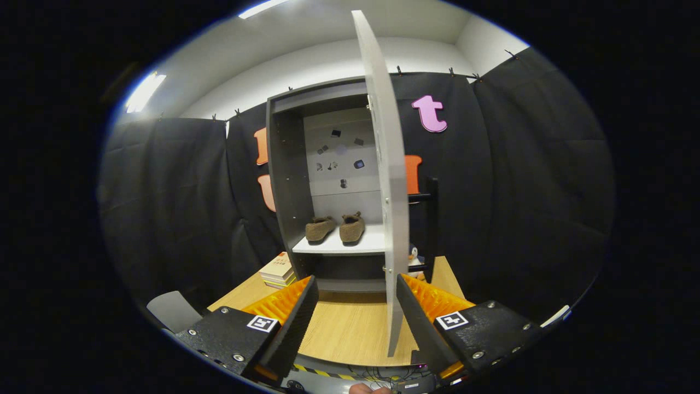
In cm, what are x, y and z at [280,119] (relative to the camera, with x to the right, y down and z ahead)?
(-26.8, -34.9, 53.6)

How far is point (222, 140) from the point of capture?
1029mm

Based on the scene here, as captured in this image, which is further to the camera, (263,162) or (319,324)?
(263,162)

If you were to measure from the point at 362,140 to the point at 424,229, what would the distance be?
63.2 cm

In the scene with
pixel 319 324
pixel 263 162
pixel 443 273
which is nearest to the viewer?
pixel 319 324

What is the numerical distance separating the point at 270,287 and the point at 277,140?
30.05 inches

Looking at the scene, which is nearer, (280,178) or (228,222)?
(280,178)

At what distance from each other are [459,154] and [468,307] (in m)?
0.95

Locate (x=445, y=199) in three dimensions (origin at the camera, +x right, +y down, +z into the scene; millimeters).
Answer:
(484, -30, 872)

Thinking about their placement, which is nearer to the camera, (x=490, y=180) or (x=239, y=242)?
(x=490, y=180)

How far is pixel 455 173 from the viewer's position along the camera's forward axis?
0.83 metres

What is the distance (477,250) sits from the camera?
0.87 meters

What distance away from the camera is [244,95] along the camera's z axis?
1.03 metres

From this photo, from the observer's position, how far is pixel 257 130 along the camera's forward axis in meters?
1.00

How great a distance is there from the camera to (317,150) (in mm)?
760

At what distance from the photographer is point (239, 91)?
103.2cm

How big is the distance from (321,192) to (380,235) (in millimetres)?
353

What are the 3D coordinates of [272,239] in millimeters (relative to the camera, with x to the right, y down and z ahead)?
(-576, 280, 1134)

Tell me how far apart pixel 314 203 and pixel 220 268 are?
0.93 m

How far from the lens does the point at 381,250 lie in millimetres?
532

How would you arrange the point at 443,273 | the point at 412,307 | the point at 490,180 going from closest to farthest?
the point at 412,307, the point at 443,273, the point at 490,180

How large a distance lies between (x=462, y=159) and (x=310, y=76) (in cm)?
118.1

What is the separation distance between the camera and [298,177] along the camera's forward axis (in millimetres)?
687
